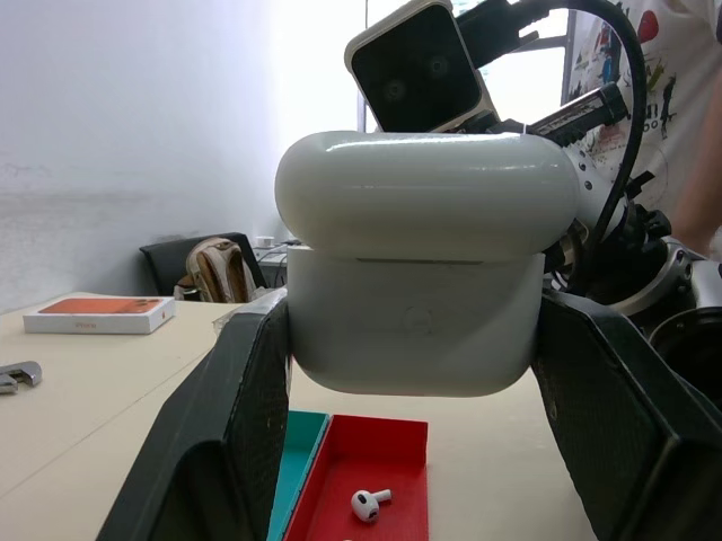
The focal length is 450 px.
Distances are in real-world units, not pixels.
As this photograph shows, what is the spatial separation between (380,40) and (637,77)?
0.098 meters

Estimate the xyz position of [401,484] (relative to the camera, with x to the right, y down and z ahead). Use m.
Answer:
(0.035, 0.152, 0.317)

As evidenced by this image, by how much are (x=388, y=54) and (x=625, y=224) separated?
17.6cm

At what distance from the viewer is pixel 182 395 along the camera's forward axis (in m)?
0.065

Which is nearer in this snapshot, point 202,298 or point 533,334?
point 533,334

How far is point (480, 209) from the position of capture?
2.82 inches

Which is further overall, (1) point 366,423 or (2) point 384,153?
(1) point 366,423

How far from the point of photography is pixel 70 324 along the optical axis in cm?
67.8

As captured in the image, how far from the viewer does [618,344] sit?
69 millimetres

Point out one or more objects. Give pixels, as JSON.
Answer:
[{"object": "teal tray", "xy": [302, 466]}]

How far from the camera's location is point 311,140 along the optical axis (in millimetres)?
75

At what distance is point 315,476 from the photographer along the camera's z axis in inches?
11.50

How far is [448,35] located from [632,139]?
0.310ft

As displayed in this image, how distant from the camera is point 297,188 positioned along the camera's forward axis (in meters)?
0.073

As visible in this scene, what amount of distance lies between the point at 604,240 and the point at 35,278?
952 millimetres

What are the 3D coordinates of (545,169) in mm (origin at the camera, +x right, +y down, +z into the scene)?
(31, -17, 71)

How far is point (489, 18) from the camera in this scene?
0.163 m

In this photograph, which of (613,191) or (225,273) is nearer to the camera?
(613,191)
